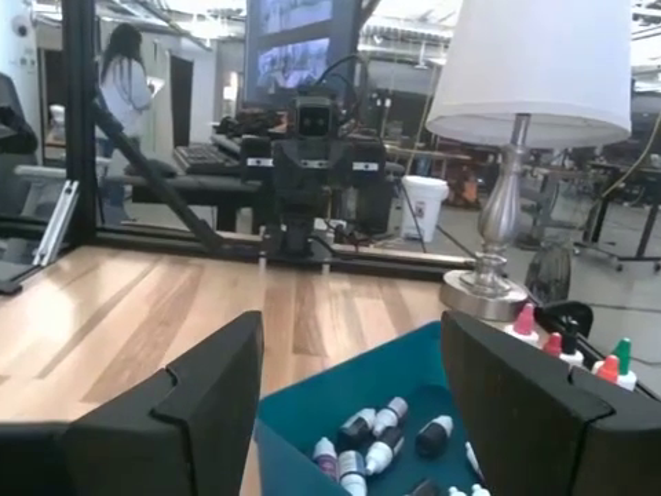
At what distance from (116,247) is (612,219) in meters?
5.517

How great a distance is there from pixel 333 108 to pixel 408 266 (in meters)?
0.334

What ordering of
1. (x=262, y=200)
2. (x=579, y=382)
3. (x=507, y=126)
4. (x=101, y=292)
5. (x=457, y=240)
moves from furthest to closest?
1. (x=457, y=240)
2. (x=262, y=200)
3. (x=507, y=126)
4. (x=101, y=292)
5. (x=579, y=382)

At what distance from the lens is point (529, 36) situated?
54.1 centimetres

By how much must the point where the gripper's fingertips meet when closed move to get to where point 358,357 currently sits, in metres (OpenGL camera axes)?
(0.017, -0.071, -0.259)

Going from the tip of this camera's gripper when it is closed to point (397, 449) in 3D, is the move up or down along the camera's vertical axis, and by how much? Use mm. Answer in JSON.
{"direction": "down", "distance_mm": 135}

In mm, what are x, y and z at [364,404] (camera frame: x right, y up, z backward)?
(28, -134, -385)

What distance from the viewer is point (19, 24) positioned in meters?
3.022

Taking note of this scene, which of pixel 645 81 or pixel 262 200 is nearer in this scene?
pixel 262 200

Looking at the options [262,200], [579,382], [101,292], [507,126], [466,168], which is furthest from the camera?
[466,168]

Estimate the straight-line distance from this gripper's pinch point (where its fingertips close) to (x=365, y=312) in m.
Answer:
0.522

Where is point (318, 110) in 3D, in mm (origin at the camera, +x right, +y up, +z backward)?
(-16, 178, -582)

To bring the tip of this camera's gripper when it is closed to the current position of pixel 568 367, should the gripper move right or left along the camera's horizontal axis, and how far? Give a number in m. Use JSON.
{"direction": "right", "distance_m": 0.034}

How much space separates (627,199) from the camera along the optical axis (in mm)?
4915

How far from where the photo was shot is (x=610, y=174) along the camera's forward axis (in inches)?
188.81

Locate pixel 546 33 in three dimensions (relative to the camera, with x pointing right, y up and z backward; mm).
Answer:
(252, 252, -537)

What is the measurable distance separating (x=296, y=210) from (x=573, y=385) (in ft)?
2.247

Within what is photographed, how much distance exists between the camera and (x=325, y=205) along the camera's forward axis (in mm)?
761

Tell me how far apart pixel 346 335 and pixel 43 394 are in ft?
1.058

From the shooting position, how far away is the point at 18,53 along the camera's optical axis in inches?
120.18

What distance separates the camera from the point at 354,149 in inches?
22.82

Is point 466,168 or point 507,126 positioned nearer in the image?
point 507,126

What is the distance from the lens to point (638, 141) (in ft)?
15.663

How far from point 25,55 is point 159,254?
333.2 centimetres

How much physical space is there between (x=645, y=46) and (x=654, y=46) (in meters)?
0.083

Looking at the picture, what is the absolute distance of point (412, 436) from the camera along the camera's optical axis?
1.247 ft

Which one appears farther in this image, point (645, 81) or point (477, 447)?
point (645, 81)
